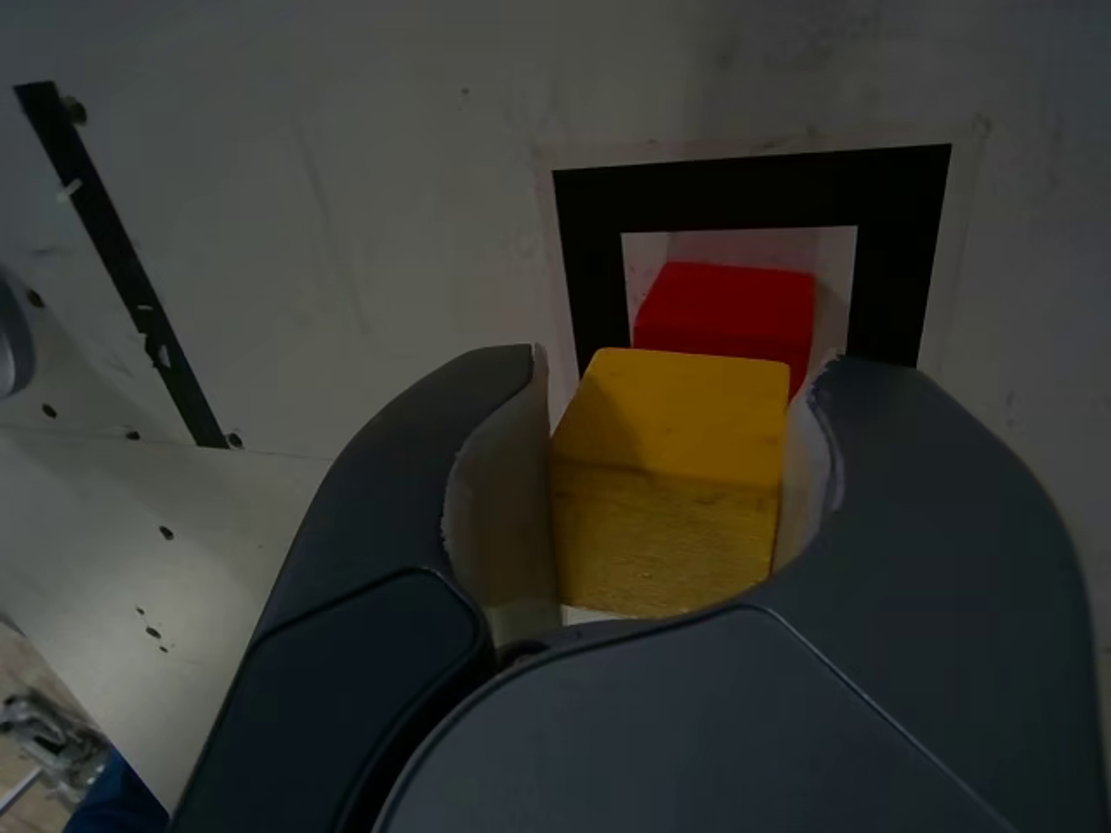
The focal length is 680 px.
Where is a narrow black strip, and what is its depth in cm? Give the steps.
Location: (40, 99)
Edges: (32, 84), (208, 446)
Size in the image = sqrt((208 - 32)^2 + (446 - 84)^2) = 403 px
Physical size ≈ 14.9 cm
Depth = focal length * physical size / size in the image = 680 * 14.9 / 403 = 25.1 cm
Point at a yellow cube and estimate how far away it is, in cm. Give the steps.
Location: (669, 438)
Edges: (551, 475), (778, 494)
Size in the image = sqrt((778 - 551)^2 + (494 - 475)^2) = 228 px
Physical size ≈ 3.5 cm
Depth = focal length * physical size / size in the image = 680 * 3.5 / 228 = 10.4 cm
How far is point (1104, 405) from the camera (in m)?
0.174
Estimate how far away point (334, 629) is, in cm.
6.9
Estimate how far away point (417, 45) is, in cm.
18.1
